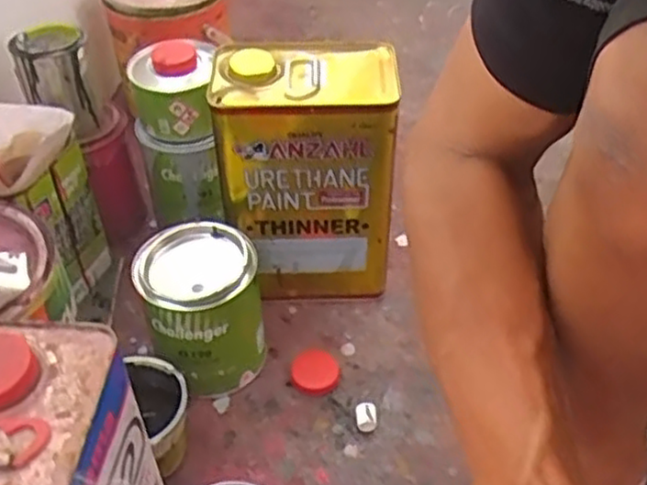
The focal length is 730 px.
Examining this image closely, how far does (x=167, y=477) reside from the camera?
0.647 m

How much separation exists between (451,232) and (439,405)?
0.371 metres

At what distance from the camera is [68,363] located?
432 mm

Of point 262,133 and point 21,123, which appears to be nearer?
point 262,133

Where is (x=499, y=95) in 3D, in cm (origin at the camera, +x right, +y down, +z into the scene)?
(8.6, -7.1, 35.6)

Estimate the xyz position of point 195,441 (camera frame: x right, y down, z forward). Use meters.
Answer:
(-0.117, 0.182, 0.671)

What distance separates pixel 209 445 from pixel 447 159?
405 millimetres

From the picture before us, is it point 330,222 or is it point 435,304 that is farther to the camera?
point 330,222

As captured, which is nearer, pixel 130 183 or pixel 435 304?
pixel 435 304

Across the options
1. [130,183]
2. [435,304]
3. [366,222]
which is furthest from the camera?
[130,183]

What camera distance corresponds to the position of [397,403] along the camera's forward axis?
0.694 metres

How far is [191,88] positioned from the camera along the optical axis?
2.481 ft

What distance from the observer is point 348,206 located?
2.310 ft

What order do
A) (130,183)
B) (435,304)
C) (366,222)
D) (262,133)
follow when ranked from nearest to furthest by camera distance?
(435,304)
(262,133)
(366,222)
(130,183)

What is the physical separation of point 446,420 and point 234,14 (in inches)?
33.64

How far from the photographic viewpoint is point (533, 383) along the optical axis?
0.340 meters

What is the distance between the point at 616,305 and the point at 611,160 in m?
0.091

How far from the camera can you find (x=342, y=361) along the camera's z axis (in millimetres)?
731

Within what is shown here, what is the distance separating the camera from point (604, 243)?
29.7cm

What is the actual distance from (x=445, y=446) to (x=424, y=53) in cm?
75.2

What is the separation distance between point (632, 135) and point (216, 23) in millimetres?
798

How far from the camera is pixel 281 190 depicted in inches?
27.04

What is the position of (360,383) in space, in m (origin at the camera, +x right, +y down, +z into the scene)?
(0.036, 0.138, 0.716)
